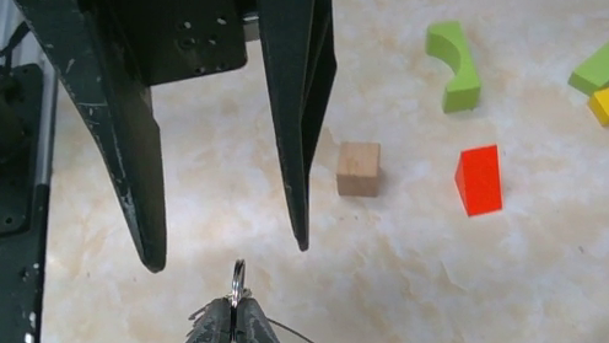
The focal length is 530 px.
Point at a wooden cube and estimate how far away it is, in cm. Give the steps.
Position in the image: (360, 154)
Edges: (358, 143), (358, 196)
Size in the image = 196 - 143 = 53 px
True size ≈ 4.0 cm
Depth = focal length · true size / size in the image = 530 · 4.0 / 53 = 40.0 cm
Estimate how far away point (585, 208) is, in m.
0.374
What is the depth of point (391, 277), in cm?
37.8
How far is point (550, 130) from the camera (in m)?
0.407
